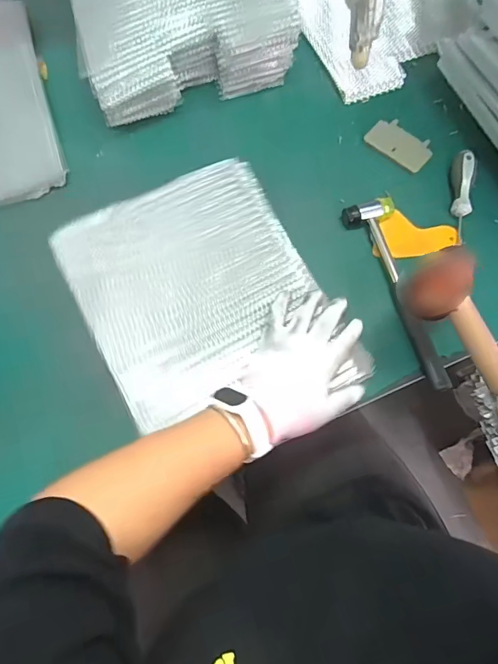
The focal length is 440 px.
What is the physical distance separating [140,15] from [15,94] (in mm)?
195

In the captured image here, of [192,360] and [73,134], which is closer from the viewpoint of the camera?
[192,360]

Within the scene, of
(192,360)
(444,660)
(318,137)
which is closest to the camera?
(444,660)

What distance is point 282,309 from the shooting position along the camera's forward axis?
1.597 ft

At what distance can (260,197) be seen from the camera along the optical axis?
55.7cm

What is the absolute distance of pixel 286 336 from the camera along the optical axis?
18.45 inches

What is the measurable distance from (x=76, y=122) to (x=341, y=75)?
37.1cm

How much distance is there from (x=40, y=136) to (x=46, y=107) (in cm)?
5.4

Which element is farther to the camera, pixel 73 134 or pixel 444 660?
pixel 73 134

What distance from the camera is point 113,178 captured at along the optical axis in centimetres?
59.7

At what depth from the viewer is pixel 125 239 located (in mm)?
518

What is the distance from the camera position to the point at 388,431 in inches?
45.85

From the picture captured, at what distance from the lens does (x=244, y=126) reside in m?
0.63

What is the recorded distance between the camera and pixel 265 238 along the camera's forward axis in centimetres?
53.4

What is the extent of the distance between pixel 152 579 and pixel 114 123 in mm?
583

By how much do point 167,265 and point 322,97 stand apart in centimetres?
32.8

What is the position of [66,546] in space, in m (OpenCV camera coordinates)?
(-0.122, 0.143, 0.292)

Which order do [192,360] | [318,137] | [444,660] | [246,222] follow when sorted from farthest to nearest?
[318,137]
[246,222]
[192,360]
[444,660]

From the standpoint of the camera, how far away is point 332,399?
1.503ft

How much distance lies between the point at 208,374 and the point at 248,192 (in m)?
0.24

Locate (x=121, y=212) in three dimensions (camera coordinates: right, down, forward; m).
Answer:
(-0.154, -0.144, 0.528)

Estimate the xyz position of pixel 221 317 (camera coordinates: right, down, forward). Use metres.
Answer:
(-0.032, -0.016, 0.503)

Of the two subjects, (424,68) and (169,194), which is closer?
(169,194)
